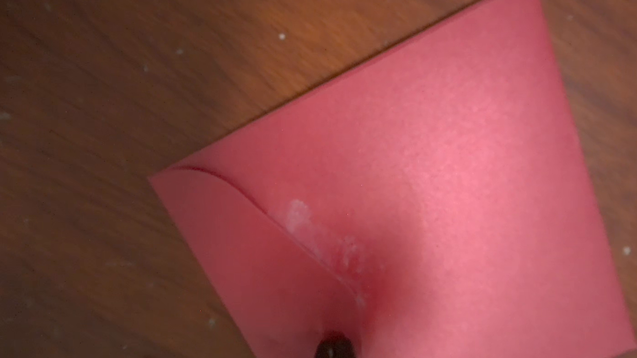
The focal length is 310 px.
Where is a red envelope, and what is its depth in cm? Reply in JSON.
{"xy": [452, 178], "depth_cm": 8.5}
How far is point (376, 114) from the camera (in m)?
0.082
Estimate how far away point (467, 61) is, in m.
0.080
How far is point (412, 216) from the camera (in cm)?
8.7
